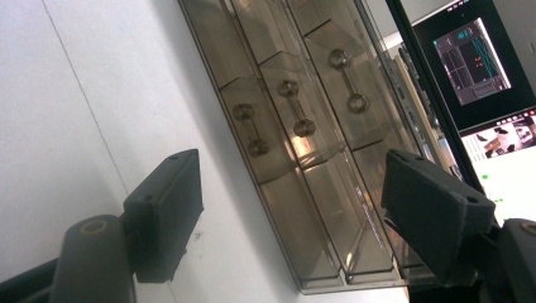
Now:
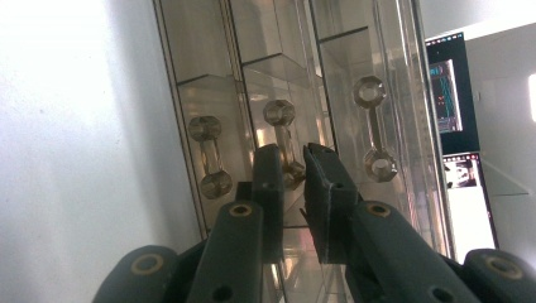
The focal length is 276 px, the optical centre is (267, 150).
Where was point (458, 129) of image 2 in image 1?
[506, 87]
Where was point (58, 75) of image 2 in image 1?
[157, 93]
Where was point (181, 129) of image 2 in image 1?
[227, 118]
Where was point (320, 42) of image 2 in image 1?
[304, 36]
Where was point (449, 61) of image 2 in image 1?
[478, 20]
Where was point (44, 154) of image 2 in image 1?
[160, 135]
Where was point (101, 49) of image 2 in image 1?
[173, 76]
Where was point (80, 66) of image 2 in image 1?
[166, 87]
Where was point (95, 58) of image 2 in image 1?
[172, 81]
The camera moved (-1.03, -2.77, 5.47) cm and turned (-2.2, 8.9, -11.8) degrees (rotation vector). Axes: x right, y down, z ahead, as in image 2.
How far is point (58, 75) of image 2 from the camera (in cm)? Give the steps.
In image 1: (157, 93)
Lens distortion: small
Corrected for the turn = (157, 93) rotated by (2.2, -8.9, 11.8) degrees = (119, 49)
Disparity in x = 119 - 58 = 61 px
Pixels from centre = 119 - 267 = -148 px
Depth = (focal length * move right - pixels from centre * move ahead) / disparity = (276 * (-1.03) - (-148) * 5.47) / 61 = (-284.28 - (-809.56)) / 61 = 525.28 / 61 = 8.6 cm
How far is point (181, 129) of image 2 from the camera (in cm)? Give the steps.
In image 1: (227, 118)
Lens distortion: small
Corrected for the turn = (227, 118) rotated by (2.2, -8.9, 11.8) degrees = (191, 94)
Disparity in y = 94 - 129 = -35 px
Pixels from centre = 94 - 150 = -56 px
Depth = (focal length * move down - pixels from centre * move ahead) / disparity = (276 * (-2.77) - (-56) * 5.47) / (-35) = (-764.52 - (-306.32)) / (-35) = -458.2 / (-35) = 13.1 cm
